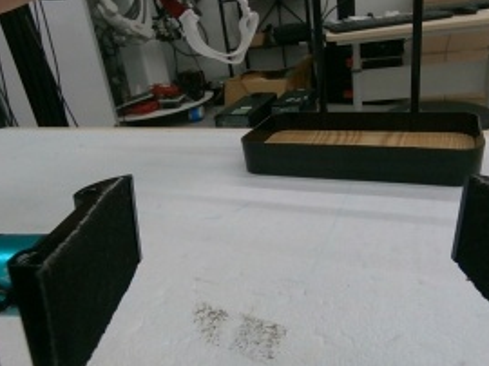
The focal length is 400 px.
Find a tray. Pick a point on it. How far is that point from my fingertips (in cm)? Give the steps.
Where the fingertips would meet: at (286, 203), depth ≈ 11.2 cm
Tray: at (364, 160), depth ≈ 31.2 cm
Forward = object depth - fingertip depth = 31.2 - 11.2 = 20.0 cm
Right of the fingertips ≈ 7.8 cm
Down from the fingertips ≈ -2.3 cm
Total distance = √(forward² + right² + down²) = √(20.0² + 7.8² + (-2.3)²) = 21.6 cm
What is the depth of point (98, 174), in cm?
41.9
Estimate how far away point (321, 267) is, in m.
0.23
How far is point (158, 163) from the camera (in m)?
0.42
